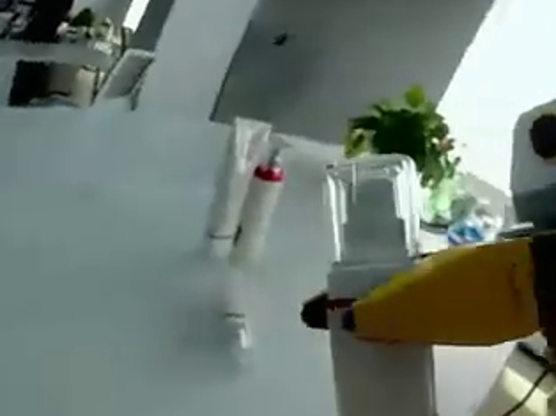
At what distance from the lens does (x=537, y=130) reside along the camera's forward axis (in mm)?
146

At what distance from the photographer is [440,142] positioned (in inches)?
43.52

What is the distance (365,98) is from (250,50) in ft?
4.89

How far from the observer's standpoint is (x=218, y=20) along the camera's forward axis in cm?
275.9

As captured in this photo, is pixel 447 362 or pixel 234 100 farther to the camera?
pixel 234 100

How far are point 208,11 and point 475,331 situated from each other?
309.8cm

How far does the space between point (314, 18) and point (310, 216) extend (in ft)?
9.83

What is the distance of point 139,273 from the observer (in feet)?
1.37

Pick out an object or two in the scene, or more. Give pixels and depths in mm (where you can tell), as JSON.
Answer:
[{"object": "white counter", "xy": [55, 289]}, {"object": "pump bottle", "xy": [379, 360], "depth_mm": 89}]

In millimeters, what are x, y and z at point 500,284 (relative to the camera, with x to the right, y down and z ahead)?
(52, 17, 77)

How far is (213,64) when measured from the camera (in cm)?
296.4

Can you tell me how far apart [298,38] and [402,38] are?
103.5cm

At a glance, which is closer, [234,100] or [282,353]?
[282,353]

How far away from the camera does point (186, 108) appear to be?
9.929ft

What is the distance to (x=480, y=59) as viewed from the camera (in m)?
2.25

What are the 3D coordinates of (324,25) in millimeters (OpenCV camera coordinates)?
(303, -1642, 3101)

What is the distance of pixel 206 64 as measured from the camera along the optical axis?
291.7cm

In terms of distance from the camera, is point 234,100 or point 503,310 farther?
point 234,100
